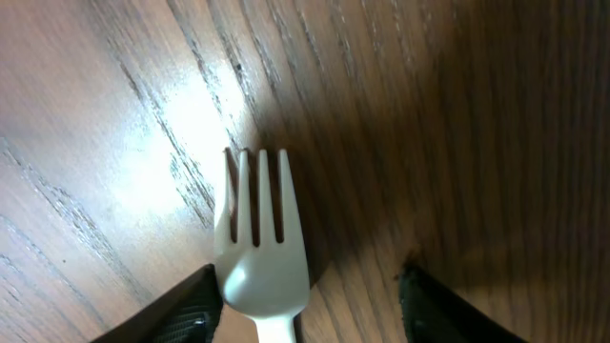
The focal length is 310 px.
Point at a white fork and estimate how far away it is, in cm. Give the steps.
Pixel: (261, 272)
Opposite edges: (215, 250), (303, 243)
Apparent size = √((303 − 215)² + (250 − 243)²) = 88 px
Actual size ≈ 2.5 cm
Distance = focal length × actual size ÷ apparent size = 310 × 2.5 ÷ 88 = 8.8 cm
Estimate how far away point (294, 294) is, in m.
0.086
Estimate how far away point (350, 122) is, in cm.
7.6
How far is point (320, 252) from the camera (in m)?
0.094
